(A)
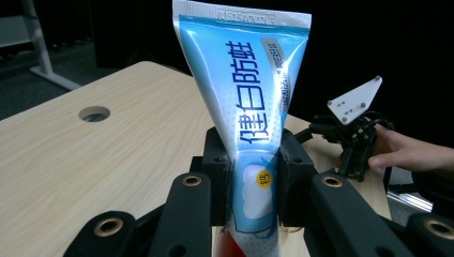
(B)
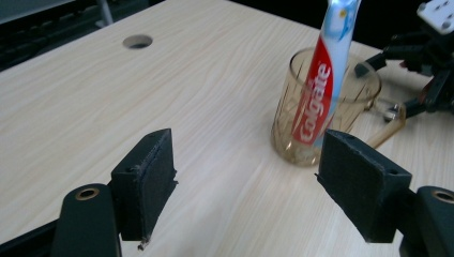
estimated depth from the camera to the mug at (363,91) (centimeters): 21.1
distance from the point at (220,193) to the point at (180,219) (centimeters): 4.5
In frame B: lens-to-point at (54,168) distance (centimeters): 23.4
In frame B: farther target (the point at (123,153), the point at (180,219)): point at (123,153)
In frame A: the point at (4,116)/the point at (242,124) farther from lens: point at (4,116)
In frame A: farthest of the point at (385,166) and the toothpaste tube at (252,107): point at (385,166)
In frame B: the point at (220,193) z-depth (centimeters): 22.8
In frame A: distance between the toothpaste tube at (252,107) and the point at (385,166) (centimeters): 35.8
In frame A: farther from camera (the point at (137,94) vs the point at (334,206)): point at (137,94)
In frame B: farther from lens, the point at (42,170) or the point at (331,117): point at (42,170)
